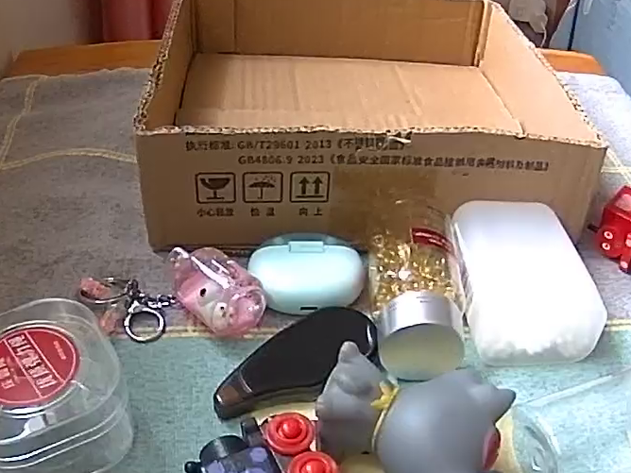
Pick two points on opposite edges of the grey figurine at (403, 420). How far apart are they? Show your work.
True size ~ 6.9 cm
Edges: (326, 384), (487, 460)
Size in pixels = sqrt((487 - 326)**2 + (460 - 384)**2) = 178 px
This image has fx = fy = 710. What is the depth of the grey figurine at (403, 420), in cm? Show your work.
Depth = focal length * true size / size in pixels = 710 * 6.9 / 178 = 27.5 cm
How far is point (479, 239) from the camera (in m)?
0.34
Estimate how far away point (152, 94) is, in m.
0.37
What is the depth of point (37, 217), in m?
0.41
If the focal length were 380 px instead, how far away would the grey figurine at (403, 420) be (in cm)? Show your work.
Depth = focal length * true size / size in pixels = 380 * 6.9 / 178 = 14.7 cm
